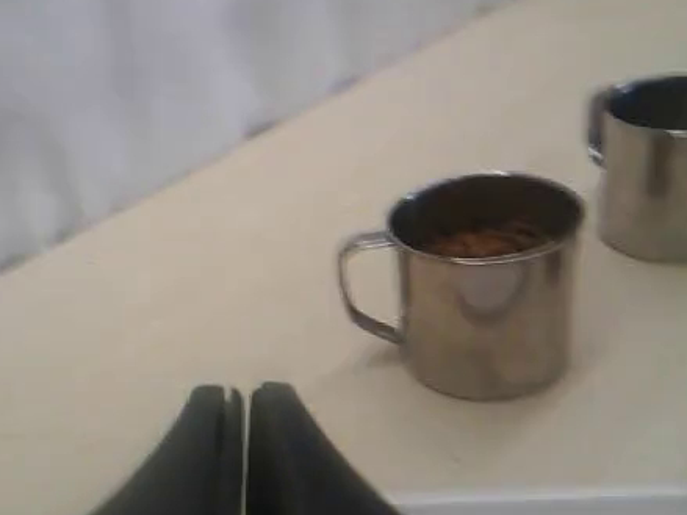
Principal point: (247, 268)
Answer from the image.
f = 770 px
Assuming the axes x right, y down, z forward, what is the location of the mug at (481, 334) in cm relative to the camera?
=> 10.8, 3.0, 35.5
